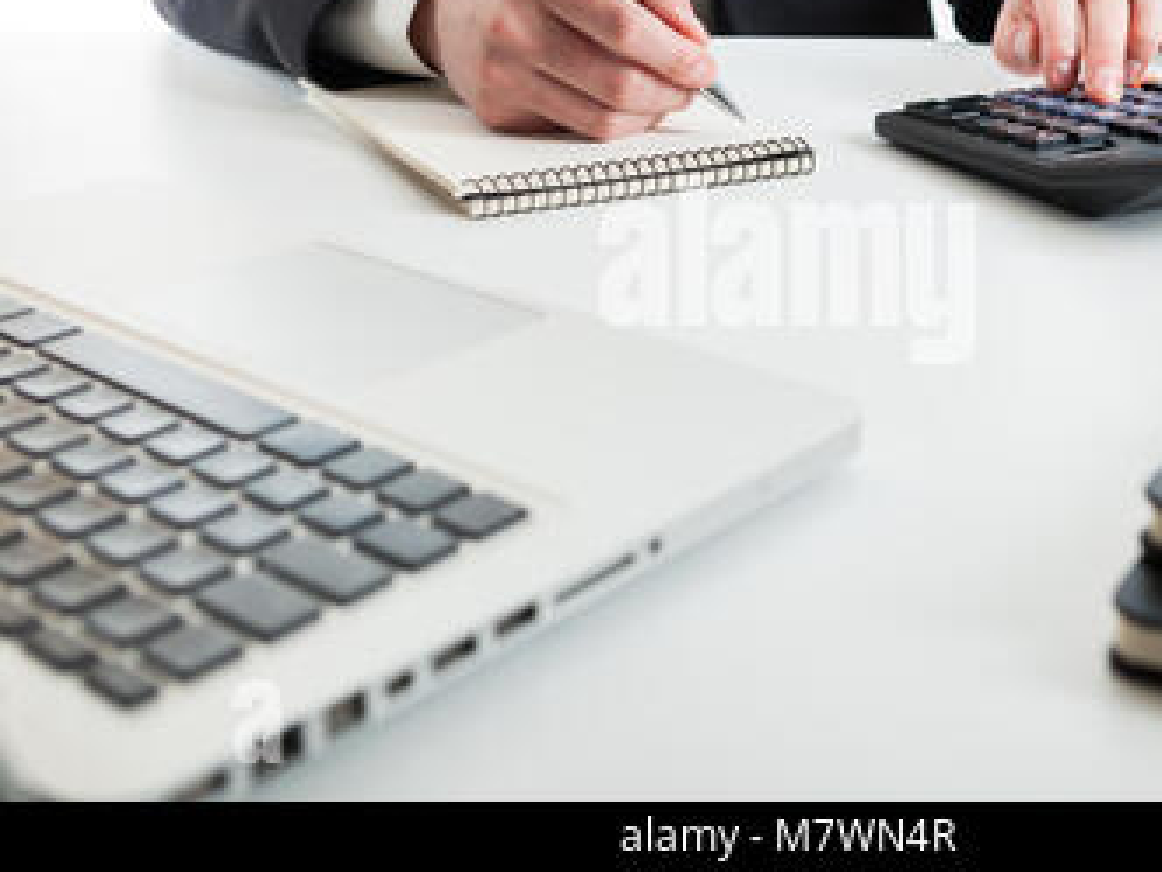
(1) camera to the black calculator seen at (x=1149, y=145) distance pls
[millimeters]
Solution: 723 millimeters
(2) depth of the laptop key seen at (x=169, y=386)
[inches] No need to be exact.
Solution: 21 inches
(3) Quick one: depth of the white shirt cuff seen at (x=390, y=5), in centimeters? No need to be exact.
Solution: 79 centimeters
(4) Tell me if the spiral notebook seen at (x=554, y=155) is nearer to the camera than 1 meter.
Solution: yes
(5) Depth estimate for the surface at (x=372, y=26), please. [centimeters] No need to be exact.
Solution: 81 centimeters
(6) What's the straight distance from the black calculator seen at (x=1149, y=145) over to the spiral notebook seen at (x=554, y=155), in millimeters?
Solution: 203 millimeters
